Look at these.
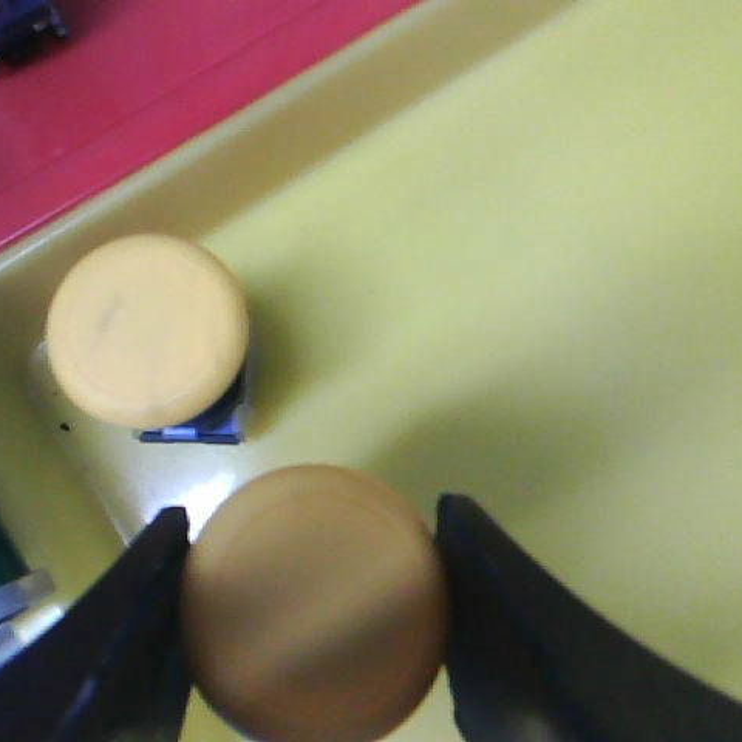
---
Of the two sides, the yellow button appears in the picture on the left.
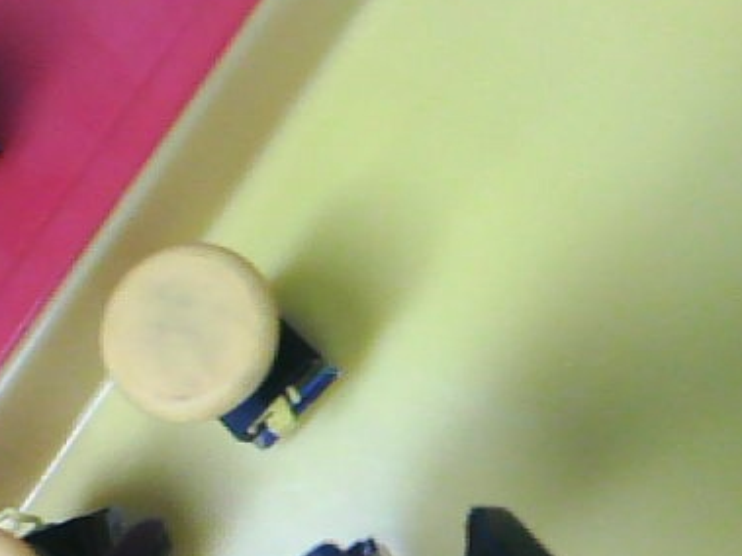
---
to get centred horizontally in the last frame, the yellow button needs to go right.
